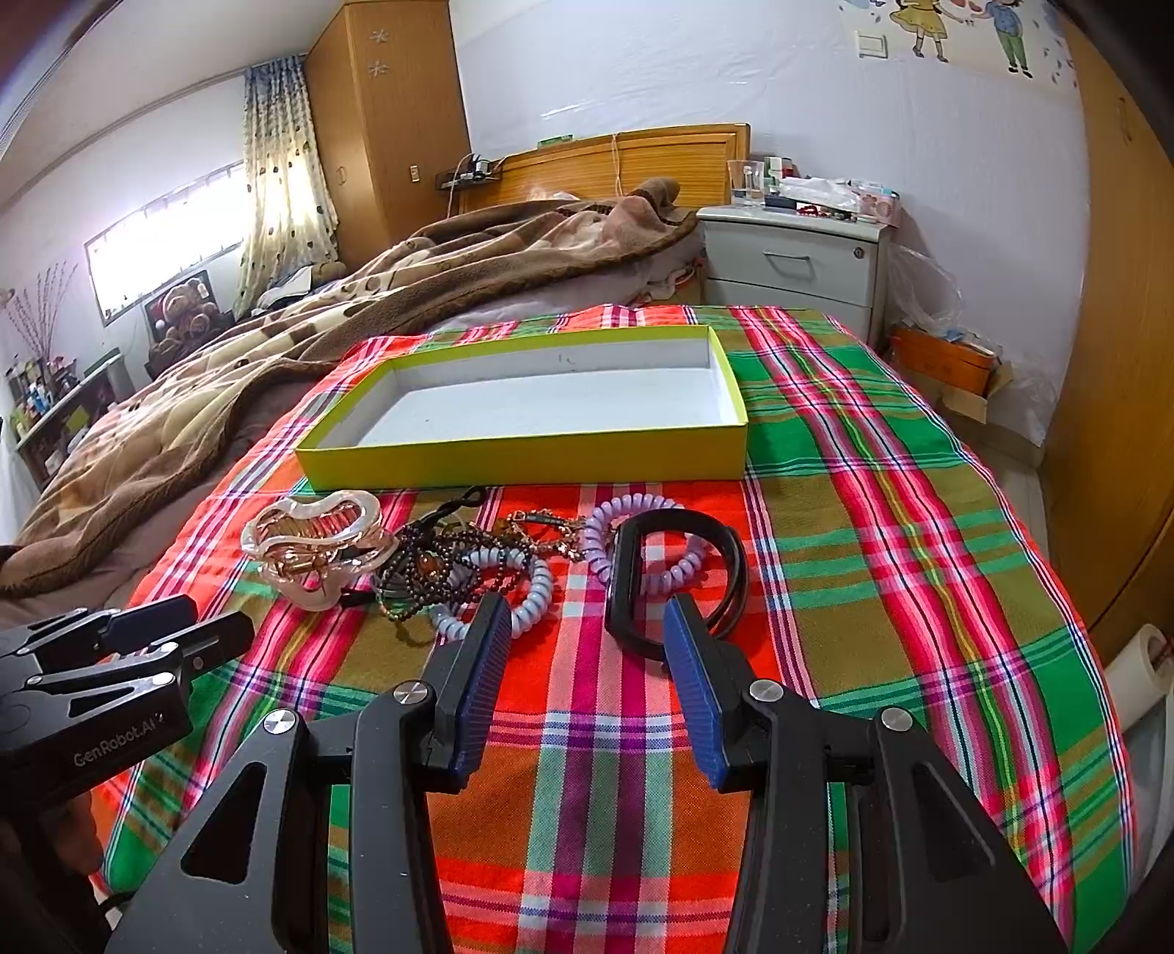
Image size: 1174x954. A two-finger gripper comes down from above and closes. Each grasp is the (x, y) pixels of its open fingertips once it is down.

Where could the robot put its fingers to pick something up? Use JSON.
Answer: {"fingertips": [[566, 630], [750, 536]]}

